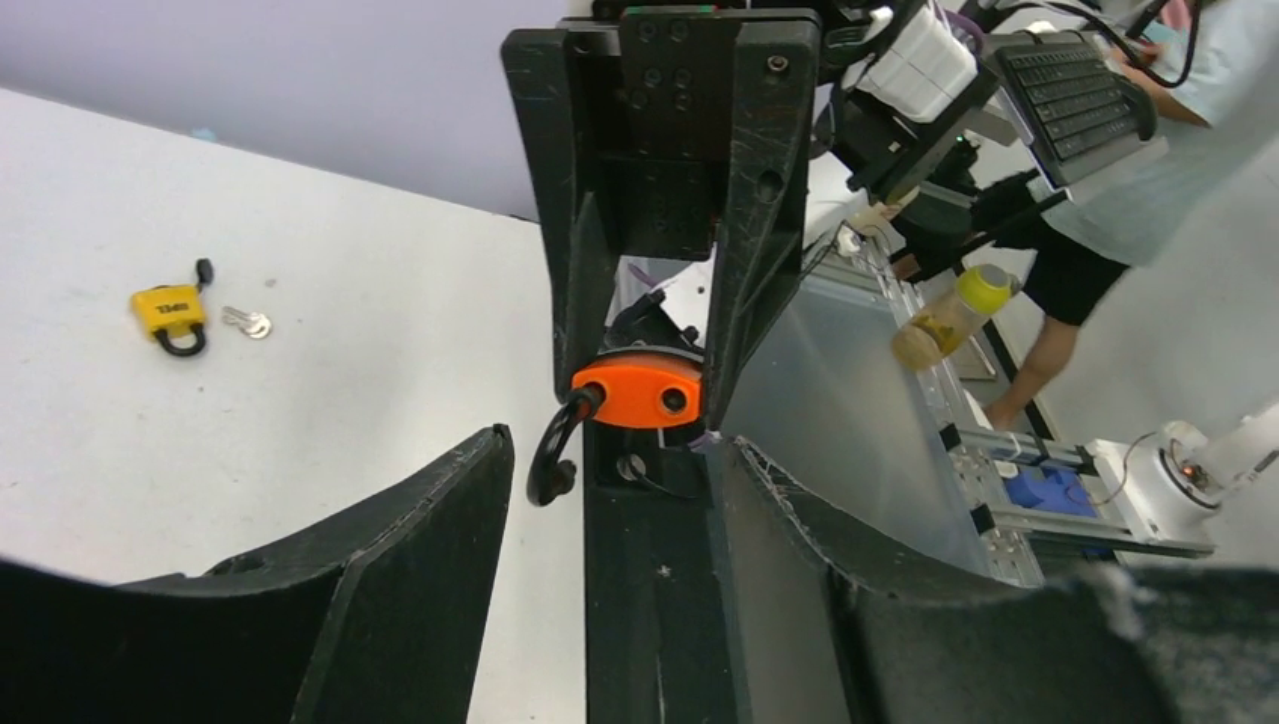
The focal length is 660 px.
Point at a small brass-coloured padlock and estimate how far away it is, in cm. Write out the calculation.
Pixel: (166, 308)
Endpoints: (172, 287), (204, 347)
Span in pixels = √((204 − 172)² + (347 − 287)²) = 68 px
Actual span ≈ 5.7 cm
Distance from the camera = focal length × actual span / span in pixels = 660 × 5.7 / 68 = 55.3 cm
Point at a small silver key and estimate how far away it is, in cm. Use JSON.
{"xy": [251, 323], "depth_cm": 59.3}
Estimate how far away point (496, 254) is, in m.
0.77
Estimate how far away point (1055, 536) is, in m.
0.83
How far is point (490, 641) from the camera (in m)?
0.52
